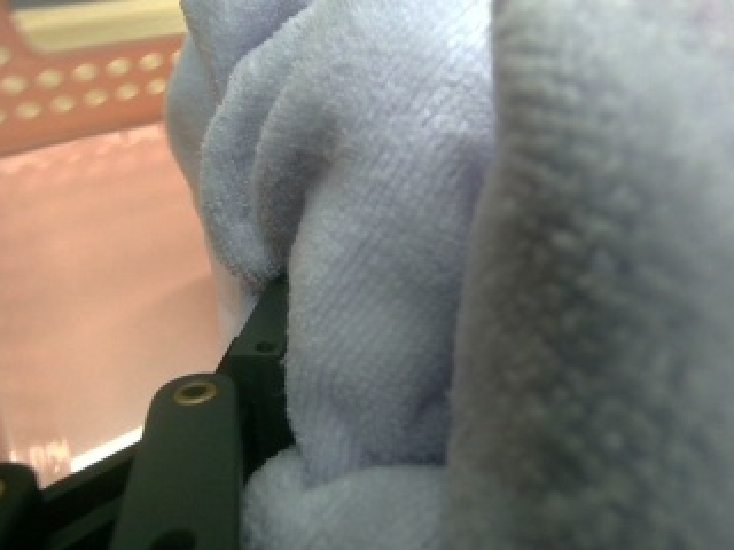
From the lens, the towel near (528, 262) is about 2 inches away.
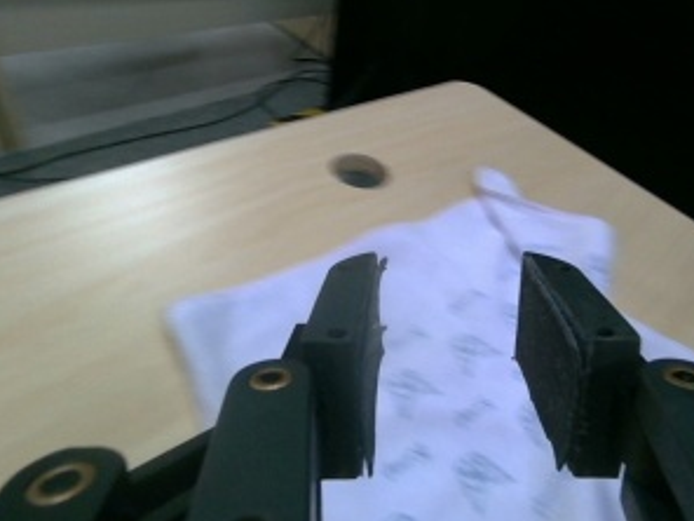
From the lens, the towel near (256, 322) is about 12 inches away.
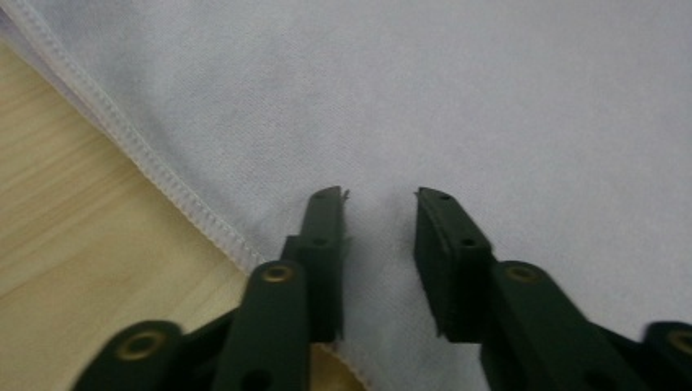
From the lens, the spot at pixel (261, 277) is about 3 inches away.
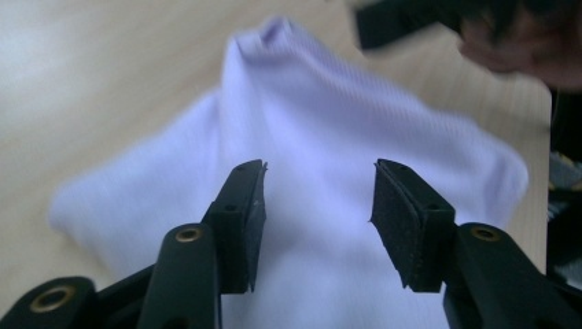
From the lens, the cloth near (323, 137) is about 9 inches away.
